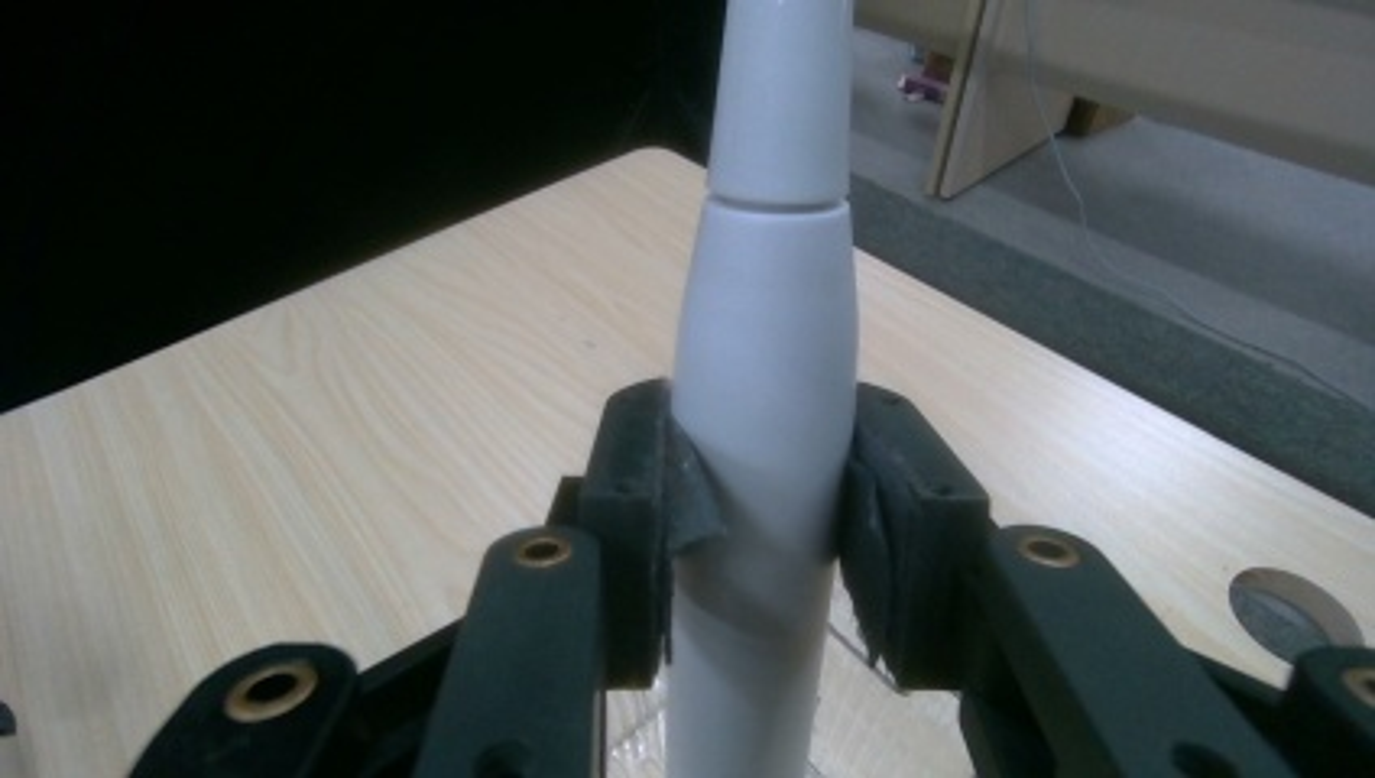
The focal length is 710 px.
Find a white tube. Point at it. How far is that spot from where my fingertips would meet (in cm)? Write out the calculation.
Where the fingertips would meet: at (742, 429), depth ≈ 11.2 cm
White tube: at (766, 329), depth ≈ 8.2 cm
Forward = object depth - fingertip depth = 8.2 - 11.2 = -3.0 cm
Right of the fingertips ≈ 0.1 cm
Down from the fingertips ≈ -1.3 cm
Straight-line distance = √(forward² + right² + down²) = √((-3.0)² + 0.1² + (-1.3)²) = 3.3 cm
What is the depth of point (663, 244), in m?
0.528
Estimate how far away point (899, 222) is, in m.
1.801
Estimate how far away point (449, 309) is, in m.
0.478
